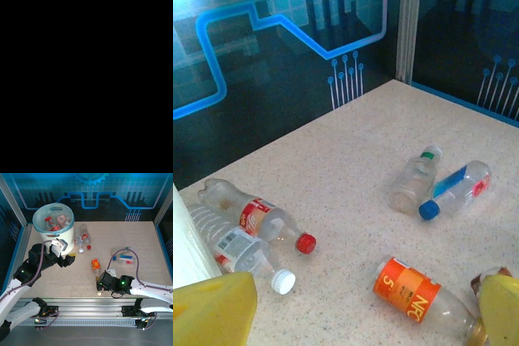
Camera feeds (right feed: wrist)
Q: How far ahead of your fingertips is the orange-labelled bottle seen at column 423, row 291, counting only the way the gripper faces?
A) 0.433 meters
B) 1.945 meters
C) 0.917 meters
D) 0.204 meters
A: D
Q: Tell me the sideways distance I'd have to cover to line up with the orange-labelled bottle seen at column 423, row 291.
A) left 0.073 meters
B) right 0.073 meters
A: B
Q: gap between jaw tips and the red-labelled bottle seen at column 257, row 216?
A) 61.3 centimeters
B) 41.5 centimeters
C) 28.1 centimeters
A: B
